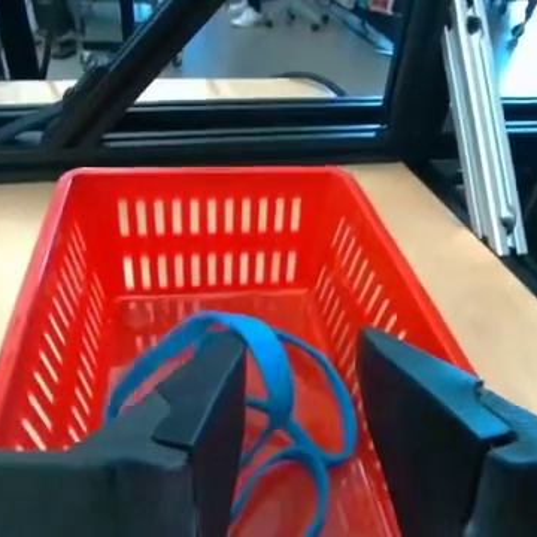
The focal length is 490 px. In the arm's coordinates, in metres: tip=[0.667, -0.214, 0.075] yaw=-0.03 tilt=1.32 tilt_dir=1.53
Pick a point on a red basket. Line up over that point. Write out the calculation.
Red basket: pixel (209, 182)
Going straight down, the gripper lands at: (279, 506)
Offset right in the picture ≈ -0.030 m
Offset up in the picture ≈ 0.098 m
Picture right, in the arm's axes = (cos(yaw), sin(yaw)) = (cos(-0.03), sin(-0.03)) = (1.000, -0.030)
Picture up, in the arm's axes = (-sin(yaw), cos(yaw)) = (0.030, 1.000)
Move = offset right × picture right + offset up × picture up = -0.030 × (1.000, -0.030) + 0.098 × (0.030, 1.000) = (-0.027, 0.099) m
Target = tip + move = (0.667, -0.214) + (-0.027, 0.099) = (0.640, -0.115) m
Distance to move = √((-0.027)² + 0.099²) = 0.103 m
Lined up before the move (within 0.02 m)? 0.103 ≥ 0.02, so no
